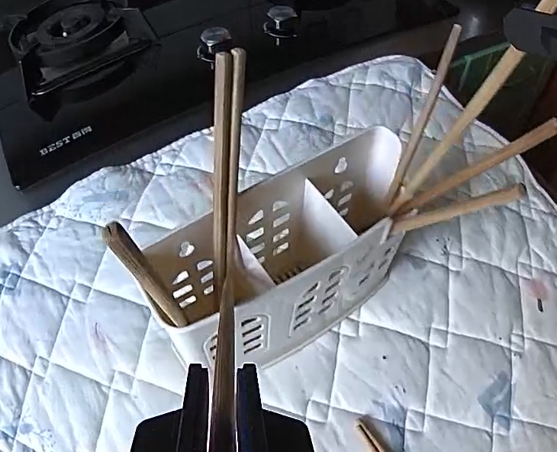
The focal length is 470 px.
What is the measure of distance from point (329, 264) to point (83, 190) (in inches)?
12.07

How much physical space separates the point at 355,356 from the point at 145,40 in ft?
1.736

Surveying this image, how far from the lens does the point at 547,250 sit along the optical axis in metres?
0.440

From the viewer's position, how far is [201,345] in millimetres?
275

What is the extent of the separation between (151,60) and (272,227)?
41.7 centimetres

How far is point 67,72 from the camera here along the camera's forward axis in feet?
1.968

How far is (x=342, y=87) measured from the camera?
0.564 m

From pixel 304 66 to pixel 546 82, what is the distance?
767mm

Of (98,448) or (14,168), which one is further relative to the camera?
(14,168)

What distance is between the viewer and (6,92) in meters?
0.604

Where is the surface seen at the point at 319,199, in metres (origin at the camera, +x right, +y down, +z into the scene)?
(0.028, -0.018, 0.319)

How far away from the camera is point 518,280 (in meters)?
0.425

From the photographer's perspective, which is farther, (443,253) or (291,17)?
(291,17)

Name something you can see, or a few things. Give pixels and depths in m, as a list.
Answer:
- white caddy [294,254]: 0.384 m
- quilted mat [485,376]: 0.371 m

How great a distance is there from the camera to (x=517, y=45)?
0.175 meters

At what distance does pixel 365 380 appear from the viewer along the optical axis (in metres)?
0.370

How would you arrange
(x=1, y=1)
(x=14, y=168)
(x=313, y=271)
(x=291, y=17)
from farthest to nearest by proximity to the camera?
(x=1, y=1) → (x=291, y=17) → (x=14, y=168) → (x=313, y=271)

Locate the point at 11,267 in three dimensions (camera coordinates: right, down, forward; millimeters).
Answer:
(-269, 39, 420)
